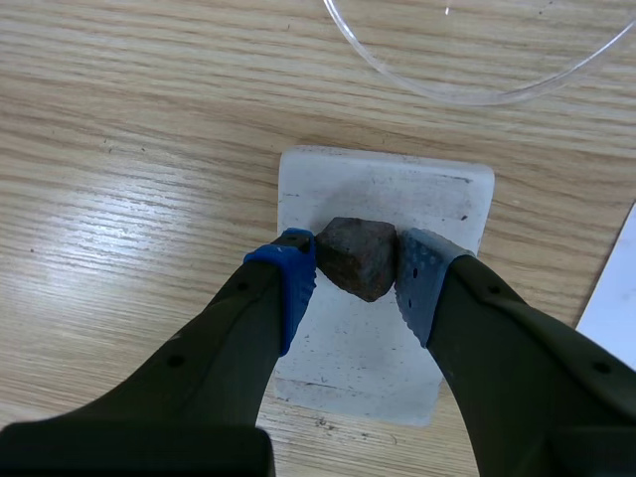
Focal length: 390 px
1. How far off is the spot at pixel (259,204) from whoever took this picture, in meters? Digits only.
0.136
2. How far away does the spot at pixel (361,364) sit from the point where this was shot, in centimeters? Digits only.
14.2
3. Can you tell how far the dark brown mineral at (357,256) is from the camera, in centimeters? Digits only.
12.7
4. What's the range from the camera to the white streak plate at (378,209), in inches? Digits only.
4.6
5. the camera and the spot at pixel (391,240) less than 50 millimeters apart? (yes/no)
No
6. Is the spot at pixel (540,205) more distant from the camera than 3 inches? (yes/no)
Yes
